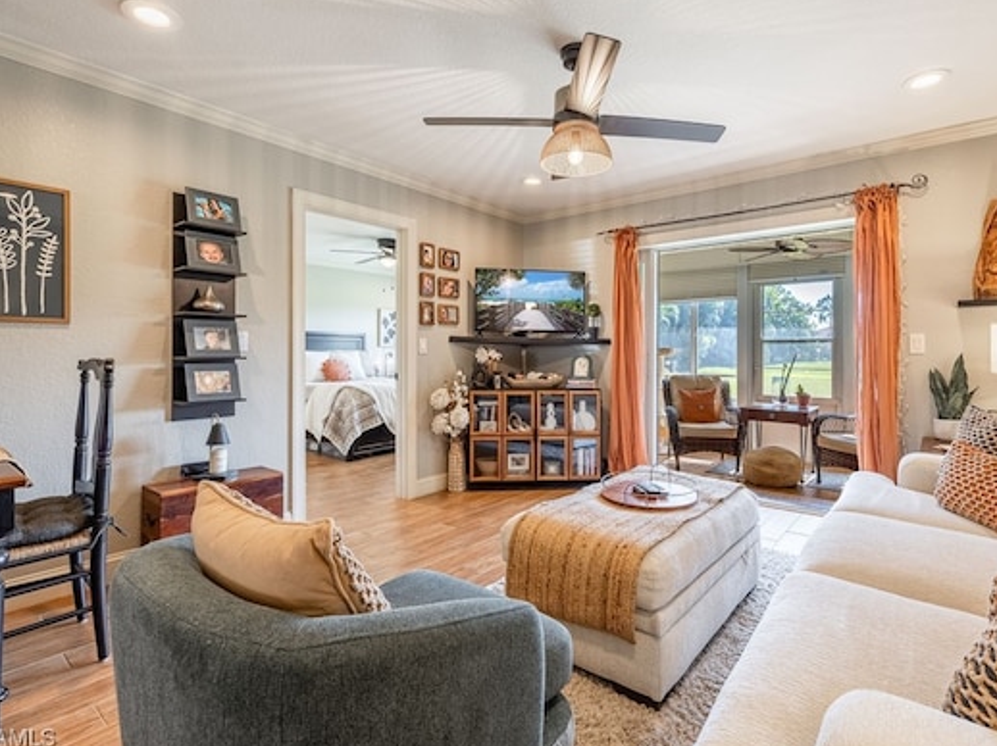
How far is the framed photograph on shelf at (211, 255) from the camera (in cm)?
281.8
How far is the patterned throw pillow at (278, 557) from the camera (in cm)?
87.5
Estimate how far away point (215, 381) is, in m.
2.81
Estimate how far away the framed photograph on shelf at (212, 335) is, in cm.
281.8
